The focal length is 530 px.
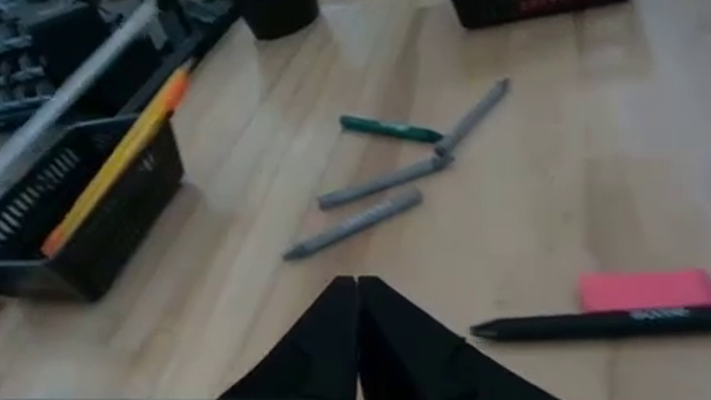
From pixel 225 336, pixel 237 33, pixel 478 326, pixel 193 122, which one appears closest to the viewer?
pixel 478 326

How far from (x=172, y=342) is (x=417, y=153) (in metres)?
0.19

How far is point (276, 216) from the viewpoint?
339 mm

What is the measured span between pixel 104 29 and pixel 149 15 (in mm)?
2122

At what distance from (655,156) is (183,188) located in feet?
1.02

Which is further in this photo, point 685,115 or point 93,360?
point 685,115

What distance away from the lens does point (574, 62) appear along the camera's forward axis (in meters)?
0.38

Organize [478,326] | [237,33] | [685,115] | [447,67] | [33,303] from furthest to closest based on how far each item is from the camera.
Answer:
[237,33]
[447,67]
[33,303]
[685,115]
[478,326]

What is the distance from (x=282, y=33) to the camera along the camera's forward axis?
57.9cm

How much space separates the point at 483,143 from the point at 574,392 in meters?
0.17

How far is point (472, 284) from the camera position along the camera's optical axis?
0.26 metres

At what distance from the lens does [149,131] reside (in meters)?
0.36

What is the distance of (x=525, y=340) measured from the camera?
0.745 feet

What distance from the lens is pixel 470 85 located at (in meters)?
0.40

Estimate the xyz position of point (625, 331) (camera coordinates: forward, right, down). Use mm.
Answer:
(214, 107, 52)

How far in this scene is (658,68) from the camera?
13.65 inches

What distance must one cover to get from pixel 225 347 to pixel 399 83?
10.03 inches

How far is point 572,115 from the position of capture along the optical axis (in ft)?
1.10

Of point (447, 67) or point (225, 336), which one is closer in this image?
point (225, 336)

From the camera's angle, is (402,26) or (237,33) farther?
(237,33)

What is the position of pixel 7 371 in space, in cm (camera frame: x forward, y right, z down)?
(29.6, -21.0, 10.3)

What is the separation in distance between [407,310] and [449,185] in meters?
0.23

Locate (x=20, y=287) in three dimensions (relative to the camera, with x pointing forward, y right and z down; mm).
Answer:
(320, -216, 56)
